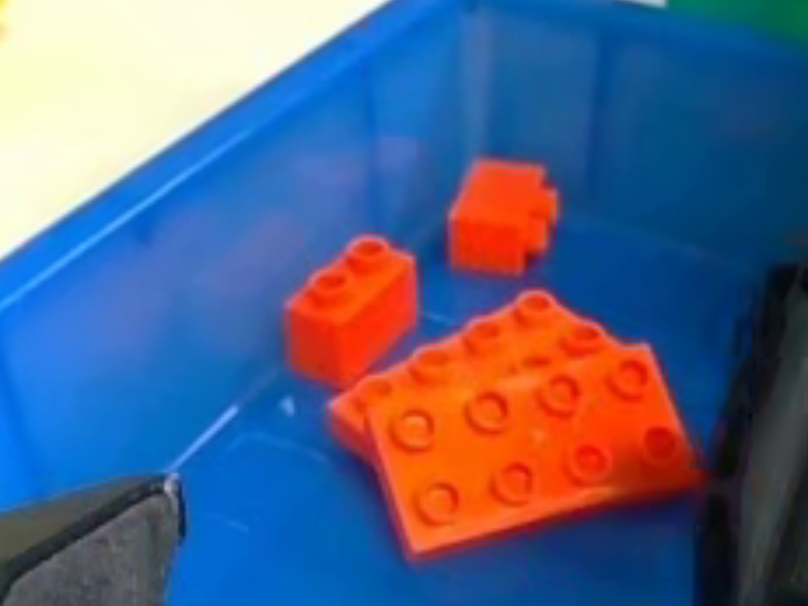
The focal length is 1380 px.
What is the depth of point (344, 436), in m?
0.276
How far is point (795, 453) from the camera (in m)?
0.199
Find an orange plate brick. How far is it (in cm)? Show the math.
Location: (355, 310)
Opposite edges: (295, 369), (406, 258)
Size in pixels = sqrt((406 - 295)^2 + (369 - 258)^2) = 157 px
True size: about 3.4 cm
Depth = focal length * true size / size in pixels = 1380 * 3.4 / 157 = 29.9 cm
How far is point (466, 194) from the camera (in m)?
0.335
